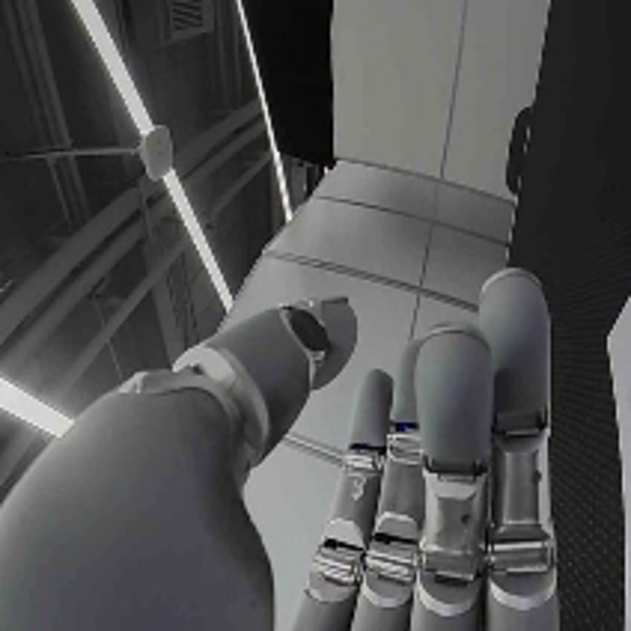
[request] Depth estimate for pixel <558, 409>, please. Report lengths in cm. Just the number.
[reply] 49.5
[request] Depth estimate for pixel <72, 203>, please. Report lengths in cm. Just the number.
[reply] 238.8
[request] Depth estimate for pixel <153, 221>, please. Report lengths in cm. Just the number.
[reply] 266.0
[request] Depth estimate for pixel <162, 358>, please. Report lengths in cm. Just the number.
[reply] 283.9
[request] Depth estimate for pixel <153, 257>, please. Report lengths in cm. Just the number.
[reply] 268.9
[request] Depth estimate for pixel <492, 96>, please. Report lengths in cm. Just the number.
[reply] 186.2
